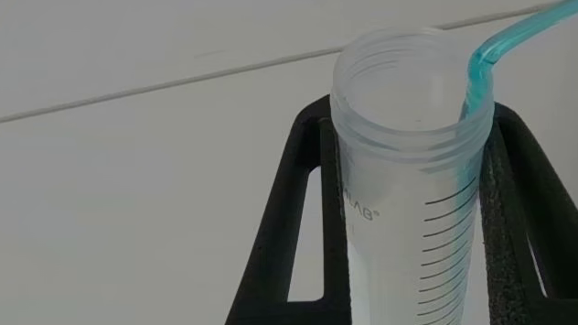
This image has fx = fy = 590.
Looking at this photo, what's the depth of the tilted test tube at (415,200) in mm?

115 millimetres

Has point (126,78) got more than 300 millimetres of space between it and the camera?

yes

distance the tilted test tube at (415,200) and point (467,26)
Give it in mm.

339 millimetres

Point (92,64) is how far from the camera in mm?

481 millimetres

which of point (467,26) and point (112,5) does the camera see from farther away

point (112,5)

